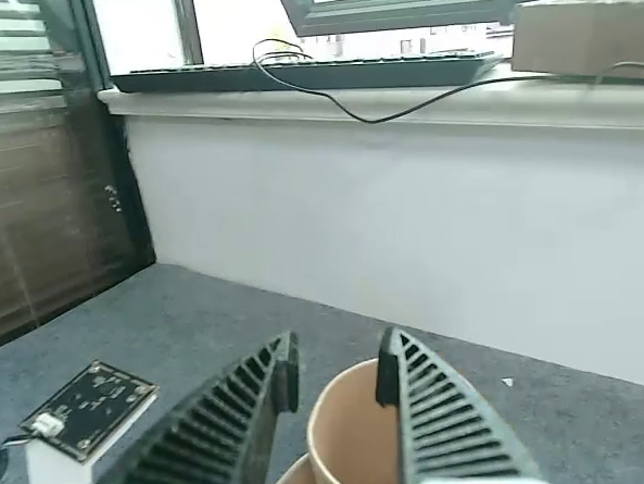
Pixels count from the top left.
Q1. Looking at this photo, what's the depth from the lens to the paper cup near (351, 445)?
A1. 23.9 centimetres.

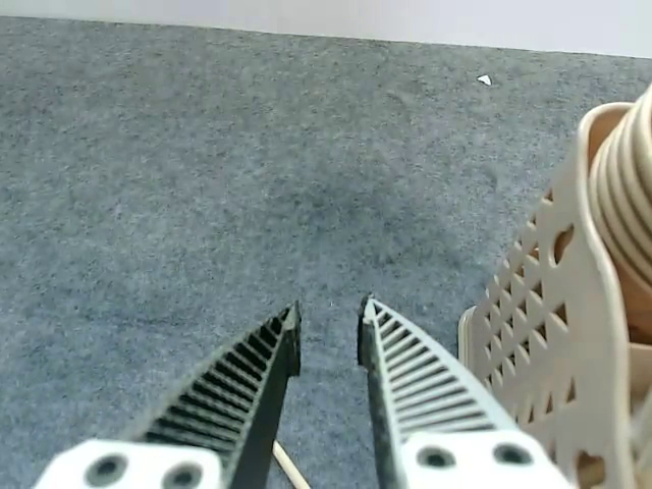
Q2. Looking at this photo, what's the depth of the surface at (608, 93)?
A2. 37.8 centimetres.

